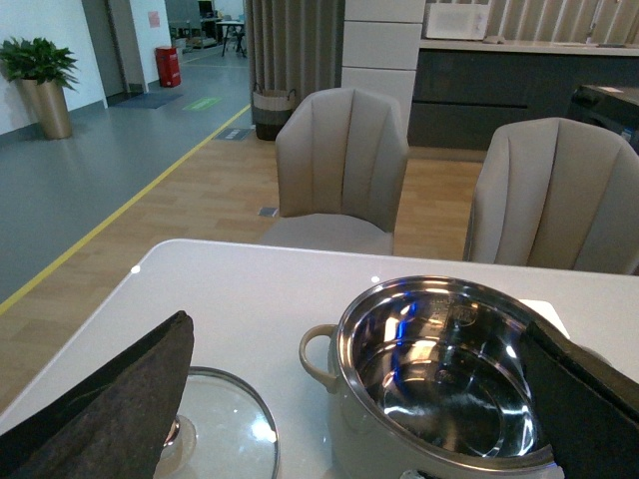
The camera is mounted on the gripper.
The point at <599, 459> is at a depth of 75 mm.
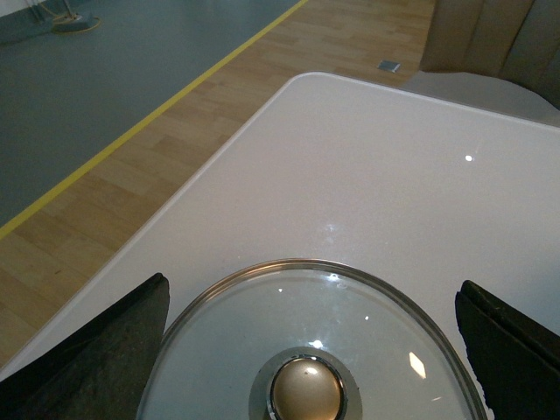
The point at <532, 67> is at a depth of 1008 mm.
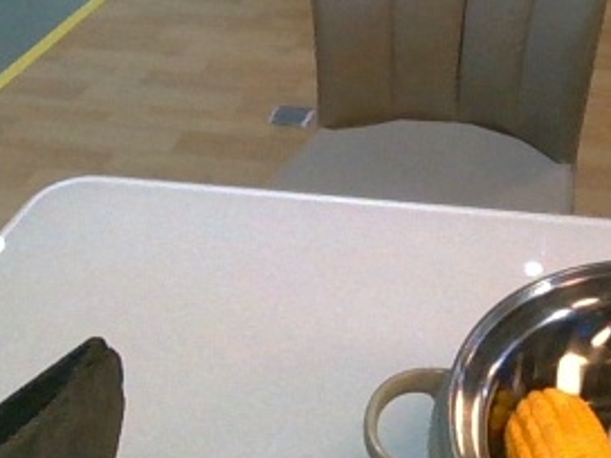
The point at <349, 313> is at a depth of 686 mm.
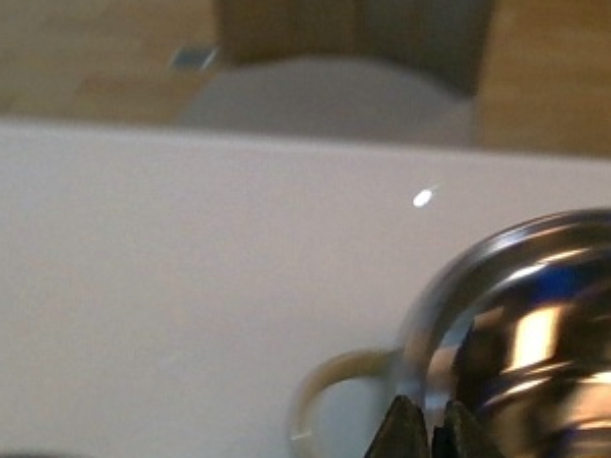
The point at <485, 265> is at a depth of 343 mm.
